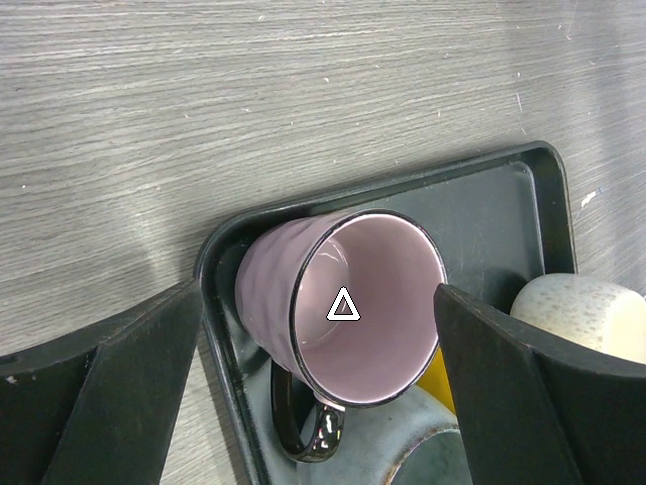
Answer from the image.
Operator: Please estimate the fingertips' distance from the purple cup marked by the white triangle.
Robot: The fingertips are 114 mm from the purple cup marked by the white triangle.
